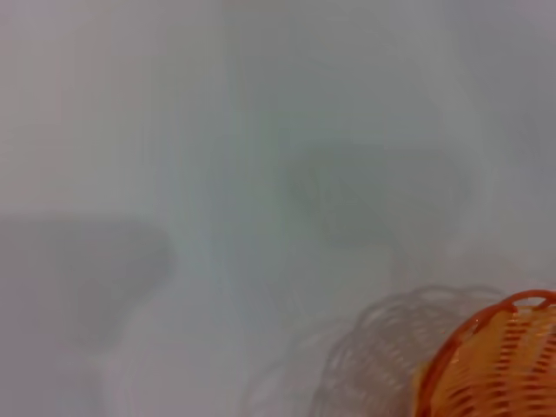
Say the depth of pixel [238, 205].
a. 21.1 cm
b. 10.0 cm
a

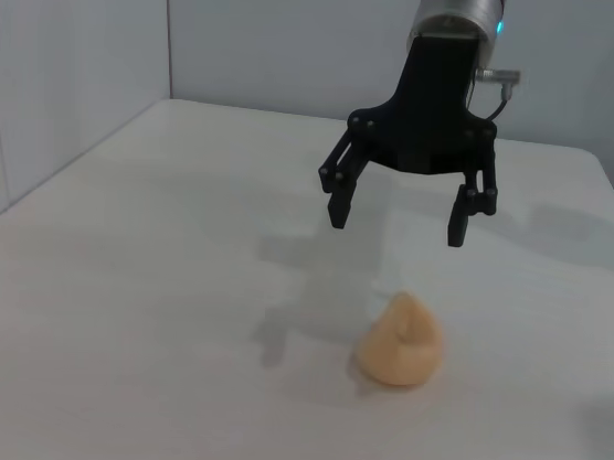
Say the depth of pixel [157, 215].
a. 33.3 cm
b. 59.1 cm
b

